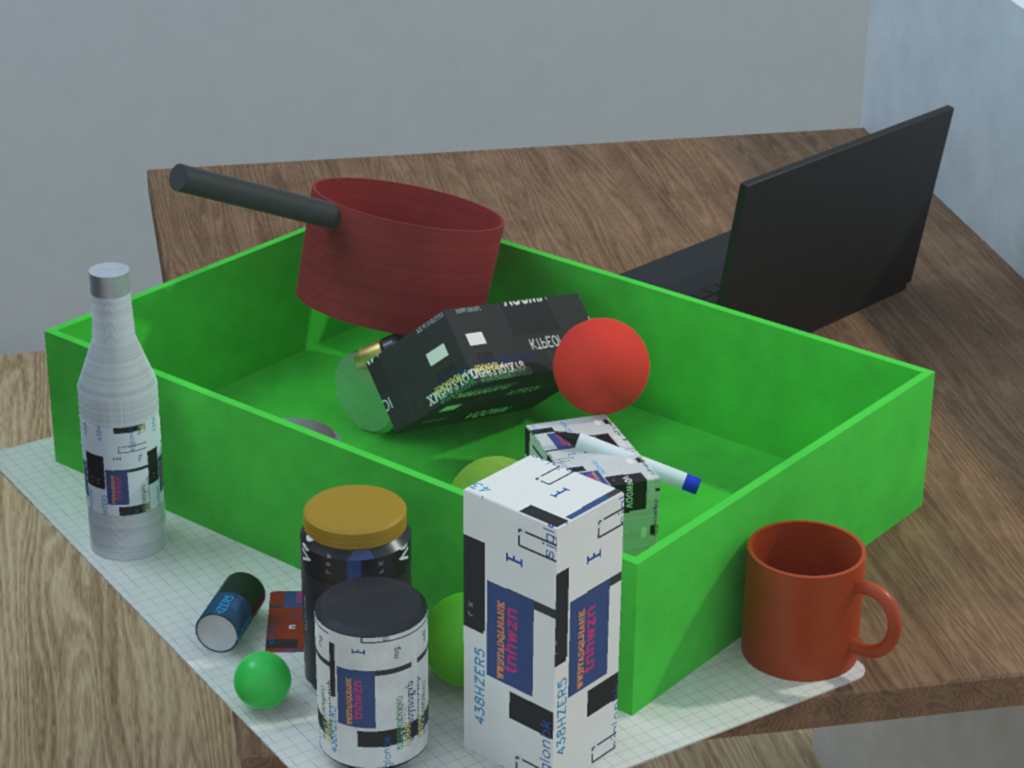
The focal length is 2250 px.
Q: When you look at this picture and think about how far things are from the camera, which would you say is nearer, the can at pixel x=372, y=672 or the bottle at pixel x=120, y=428?
1) the bottle
2) the can
A: 2
Q: When you look at this photo, can you tell me which of the two, the marker at pixel x=613, y=450 or the spot at pixel x=326, y=666, is positioned farther away from the camera that took it?
1) the spot at pixel x=326, y=666
2) the marker at pixel x=613, y=450
A: 2
Q: At what distance from the camera does the spot at pixel x=152, y=273 appear?
1) 696 centimetres
2) 428 centimetres
A: 2
Q: Where along the depth axis is the ball at pixel x=262, y=680, counting from the camera?
1) 154 centimetres
2) 103 centimetres
3) 228 centimetres
4) 70 centimetres
A: 1
Q: Tell me how far it is between the can at pixel x=372, y=672 and the bottle at pixel x=120, y=428.
1) 19 centimetres
2) 35 centimetres
3) 64 centimetres
4) 119 centimetres
A: 2
Q: From where this photo was taken, how far away is the spot at pixel x=985, y=400?
1) 202 centimetres
2) 371 centimetres
A: 1
Q: depth of the spot at pixel x=243, y=493
1) 76 centimetres
2) 175 centimetres
3) 115 centimetres
A: 2
Q: What's the z-distance of the spot at pixel x=435, y=417 from the camera?
1) 305 centimetres
2) 185 centimetres
A: 2
